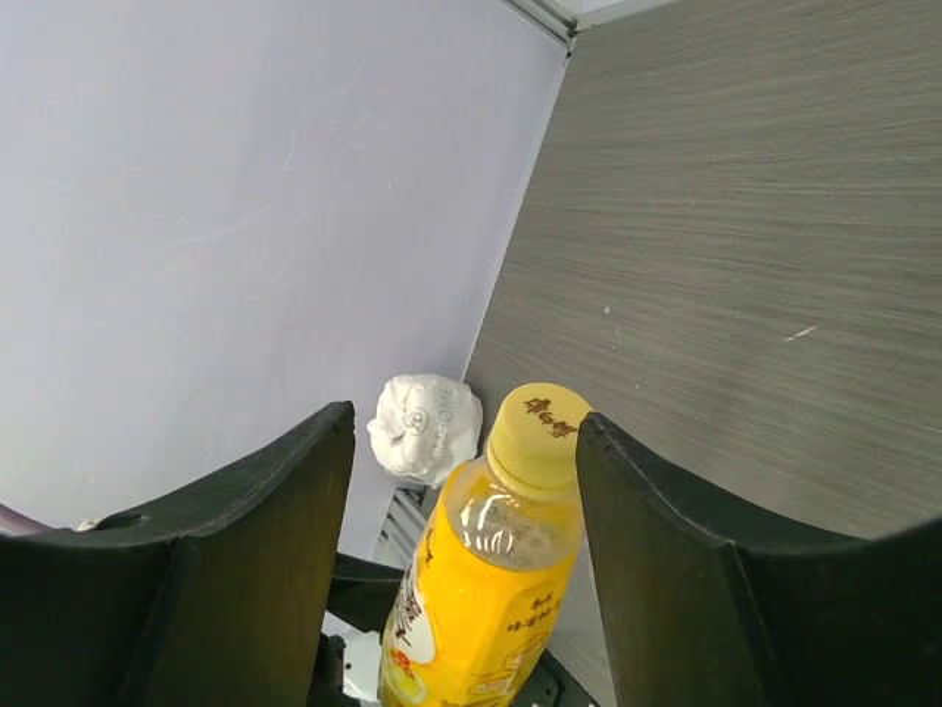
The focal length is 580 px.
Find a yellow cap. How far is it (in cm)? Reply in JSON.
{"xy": [532, 442], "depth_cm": 17.9}
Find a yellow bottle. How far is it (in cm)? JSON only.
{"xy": [473, 619], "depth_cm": 20.1}
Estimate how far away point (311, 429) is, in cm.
12.5
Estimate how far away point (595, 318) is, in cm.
63.4
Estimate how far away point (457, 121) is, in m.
0.785
